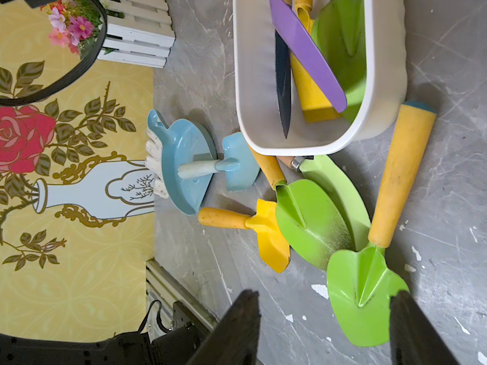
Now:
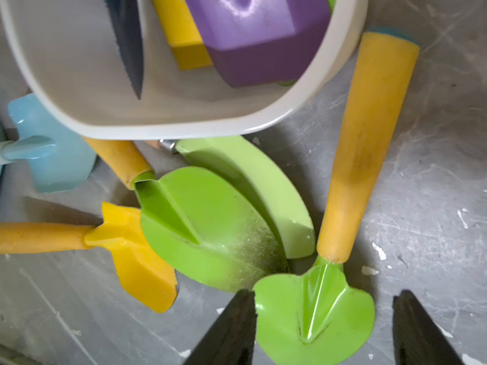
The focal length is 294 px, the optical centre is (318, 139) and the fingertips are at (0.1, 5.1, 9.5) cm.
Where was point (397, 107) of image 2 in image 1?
[420, 149]
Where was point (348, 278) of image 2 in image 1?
[388, 262]
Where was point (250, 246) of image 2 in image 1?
[333, 236]
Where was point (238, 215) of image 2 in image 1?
[328, 213]
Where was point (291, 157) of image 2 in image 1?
[363, 180]
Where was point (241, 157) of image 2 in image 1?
[334, 177]
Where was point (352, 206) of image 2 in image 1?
[388, 209]
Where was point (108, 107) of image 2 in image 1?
[269, 139]
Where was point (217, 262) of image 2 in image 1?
[313, 243]
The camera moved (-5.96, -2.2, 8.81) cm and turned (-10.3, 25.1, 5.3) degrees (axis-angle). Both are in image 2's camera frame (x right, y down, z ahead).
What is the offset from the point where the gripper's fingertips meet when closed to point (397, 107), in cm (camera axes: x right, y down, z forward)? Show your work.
Match in image 1: (420, 149)
Lens distortion: small
Corrected for the turn = (420, 149) rotated by (10.3, -25.1, -5.3) degrees = (286, 93)
Shift in x = 286 - 397 = -111 px
Pixels from centre = 286 - 318 = -32 px
Depth = (focal length · move right - pixels from centre · move ahead) / shift = (294 · (-5.96) - (-32) · 8.81) / (-111) = (-1752.24 - (-281.92)) / (-111) = -1470.32 / (-111) = 13.2 cm
Right of the camera = (x - centre x) · depth / focal length = (397 - 318) · 13.2 / 294 = 3.5 cm
Down from the camera = (y - centre y) · depth / focal length = (107 - 139) · 13.2 / 294 = -1.4 cm
From the fingertips = (right, down, depth) - fingertips = (3.5, -1.4, 13.2) - (0.1, 5.1, 9.5) = (3.4, -6.5, 3.7) cm
Would closing now pinch that exact spot? no
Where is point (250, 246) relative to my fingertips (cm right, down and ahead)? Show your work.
Match in image 1: (333, 236)
Lens distortion: small
Corrected for the turn = (333, 236) rotated by (10.3, -25.1, -5.3) degrees = (207, 188)
Shift in y = 188 - 246 = -58 px
Pixels from centre = 188 - 139 = 49 px
Depth = (focal length · move down - pixels from centre · move ahead) / shift = (294 · (-2.2) - 49 · 8.81) / (-58) = (-646.8 - 431.69) / (-58) = -1078.49 / (-58) = 18.6 cm
Right of the camera ≈ -4.3 cm
Down from the camera ≈ 6.3 cm
From the fingertips = (right, down, depth) - fingertips = (-4.3, 6.3, 18.6) - (0.1, 5.1, 9.5) = (-4.4, 1.2, 9.1) cm
Would closing now pinch that exact spot? no
